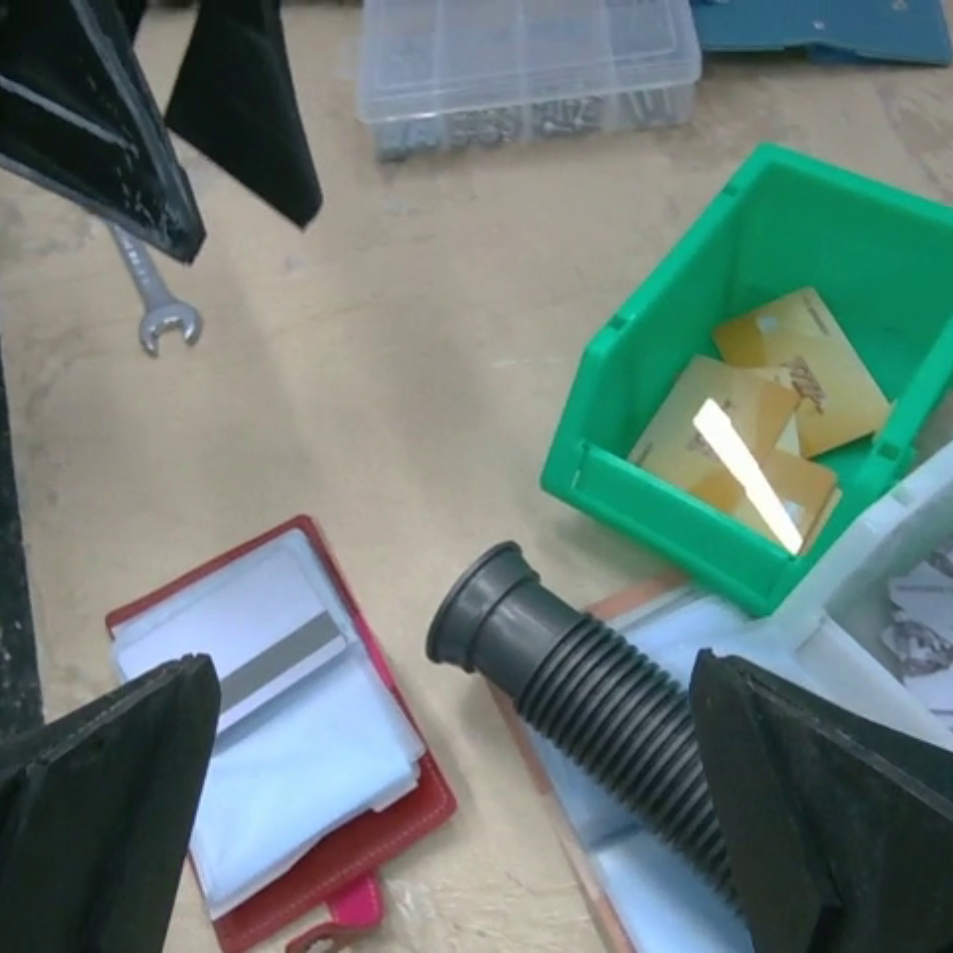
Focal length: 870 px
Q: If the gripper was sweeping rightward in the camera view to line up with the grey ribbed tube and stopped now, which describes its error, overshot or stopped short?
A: stopped short
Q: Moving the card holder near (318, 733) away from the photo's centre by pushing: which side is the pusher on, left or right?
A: right
